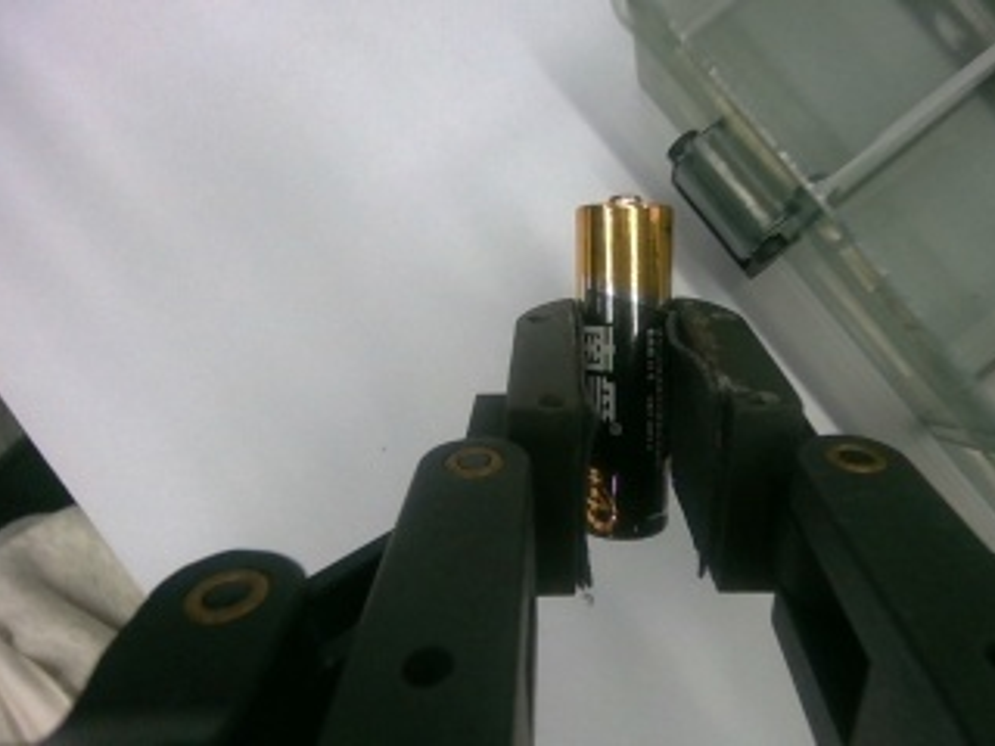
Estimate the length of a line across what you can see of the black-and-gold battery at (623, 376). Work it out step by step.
Physical size ≈ 4.7 cm
Edge pixels: (623, 197), (623, 536)
Apparent size = 536 − 197 = 339 px
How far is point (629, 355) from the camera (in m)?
0.092
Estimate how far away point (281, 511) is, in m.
0.156
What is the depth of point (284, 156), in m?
0.156
